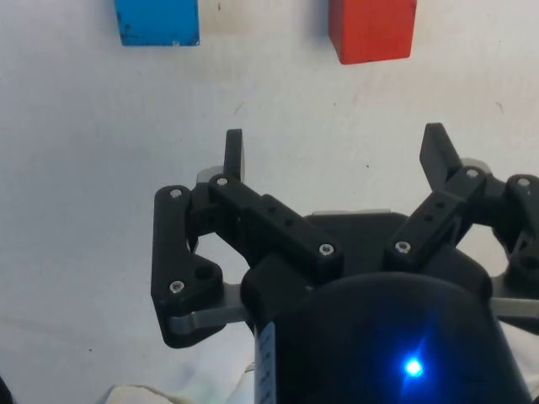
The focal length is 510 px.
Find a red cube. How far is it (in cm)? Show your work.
Location: (369, 29)
Edges: (329, 31), (413, 31)
Size in the image = 413 - 329 = 84 px
Physical size ~ 6.0 cm
Depth = focal length * physical size / size in the image = 510 * 6.0 / 84 = 36.4 cm
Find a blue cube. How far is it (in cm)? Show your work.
Location: (162, 23)
Edges: (118, 22), (198, 22)
Size in the image = 198 - 118 = 80 px
Physical size ~ 4.9 cm
Depth = focal length * physical size / size in the image = 510 * 4.9 / 80 = 31.2 cm
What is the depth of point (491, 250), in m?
0.58
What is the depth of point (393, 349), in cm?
10.5
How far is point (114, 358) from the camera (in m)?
0.66
